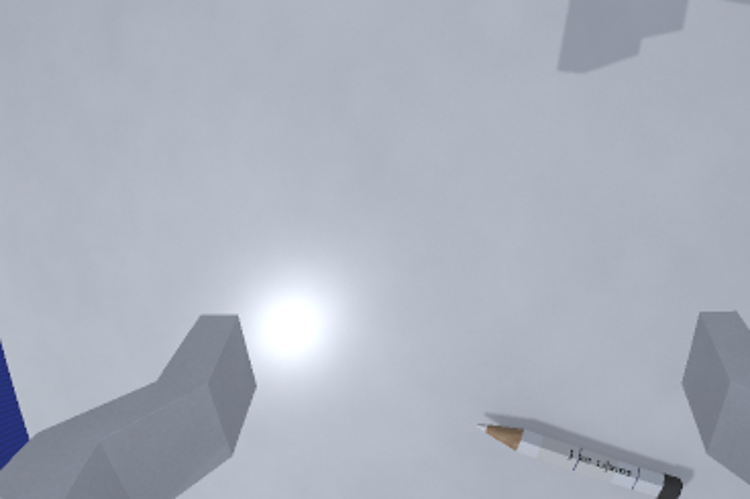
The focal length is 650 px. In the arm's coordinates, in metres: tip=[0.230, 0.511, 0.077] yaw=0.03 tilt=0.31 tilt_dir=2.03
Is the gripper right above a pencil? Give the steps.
Pencil: pixel (587, 461)
Going straight down, the gripper lands at: (509, 229)
Gap right in the picture: about 0.031 m
Gap up in the picture: about -0.086 m
Picture right, in the arm's axes = (cos(yaw), sin(yaw)) = (cos(0.03), sin(0.03)) = (1.000, 0.030)
Picture up, in the arm's axes = (-sin(yaw), cos(yaw)) = (-0.030, 1.000)
Move = gap right * picture right + gap up * picture up = 0.031 * (1.000, 0.030) + (-0.086) * (-0.030, 1.000) = (0.034, -0.085) m
Goal = tip + move = (0.230, 0.511) + (0.034, -0.085) = (0.264, 0.426) m
Distance to move = sqrt(0.034^2 + (-0.085)^2) = 0.092 m
Lined up (within 0.02 m)? 0.092 >= 0.02, so no
